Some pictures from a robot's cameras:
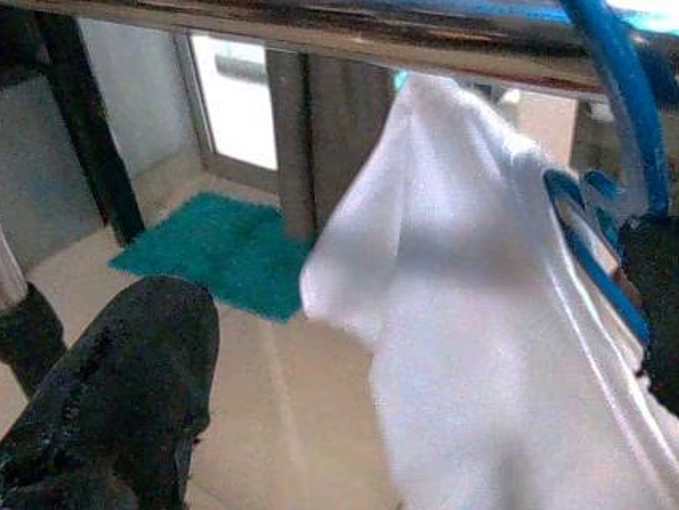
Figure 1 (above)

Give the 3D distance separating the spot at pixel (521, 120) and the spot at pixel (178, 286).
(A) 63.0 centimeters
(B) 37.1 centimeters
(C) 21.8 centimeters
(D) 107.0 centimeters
(A)

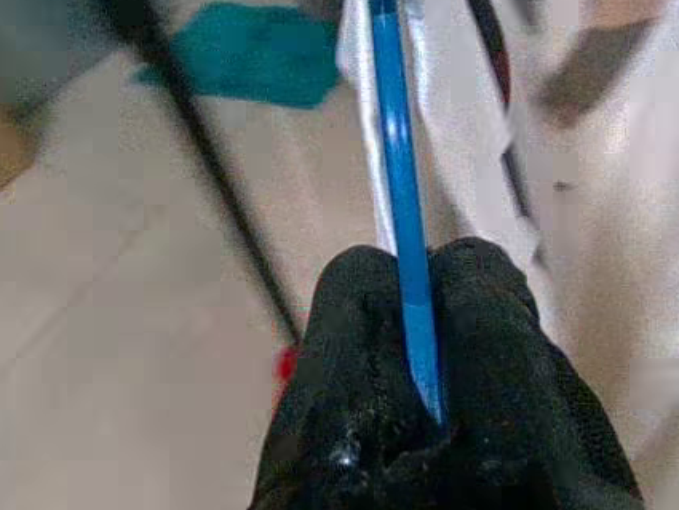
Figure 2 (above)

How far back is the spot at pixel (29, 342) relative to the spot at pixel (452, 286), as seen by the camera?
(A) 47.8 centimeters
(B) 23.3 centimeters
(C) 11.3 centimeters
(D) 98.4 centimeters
(D)

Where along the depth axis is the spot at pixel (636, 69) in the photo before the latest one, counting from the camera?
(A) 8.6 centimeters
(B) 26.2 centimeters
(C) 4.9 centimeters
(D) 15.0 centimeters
(A)

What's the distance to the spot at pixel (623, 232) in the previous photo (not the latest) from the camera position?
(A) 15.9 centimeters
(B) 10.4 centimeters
(B)

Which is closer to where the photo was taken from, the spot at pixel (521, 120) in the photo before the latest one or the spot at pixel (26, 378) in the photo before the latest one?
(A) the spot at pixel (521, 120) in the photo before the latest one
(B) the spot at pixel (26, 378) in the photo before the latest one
(B)

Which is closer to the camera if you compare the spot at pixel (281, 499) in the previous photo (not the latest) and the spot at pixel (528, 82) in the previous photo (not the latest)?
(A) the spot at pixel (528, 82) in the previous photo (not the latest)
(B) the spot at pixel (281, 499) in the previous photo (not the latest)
(A)

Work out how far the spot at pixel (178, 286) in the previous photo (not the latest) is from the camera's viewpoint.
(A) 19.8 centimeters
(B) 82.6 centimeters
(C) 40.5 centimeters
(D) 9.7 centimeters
(D)

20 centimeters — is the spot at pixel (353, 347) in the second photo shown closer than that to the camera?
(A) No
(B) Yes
(B)

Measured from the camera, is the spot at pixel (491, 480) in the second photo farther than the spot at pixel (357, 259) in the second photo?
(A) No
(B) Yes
(A)

